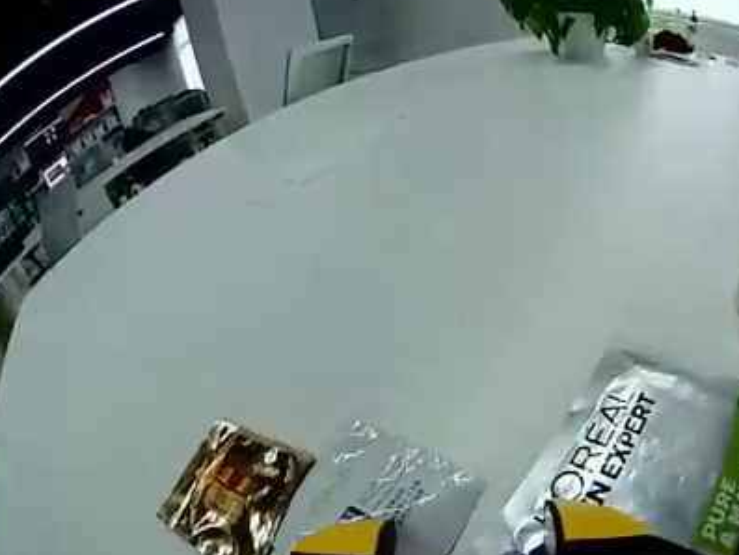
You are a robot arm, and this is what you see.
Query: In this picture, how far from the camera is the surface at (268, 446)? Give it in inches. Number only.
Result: 6.4
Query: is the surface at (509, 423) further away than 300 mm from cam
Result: No
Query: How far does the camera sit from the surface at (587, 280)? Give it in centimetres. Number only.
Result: 18.0
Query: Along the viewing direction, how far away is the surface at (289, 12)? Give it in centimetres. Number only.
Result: 232.6
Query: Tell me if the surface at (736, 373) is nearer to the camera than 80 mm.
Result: No
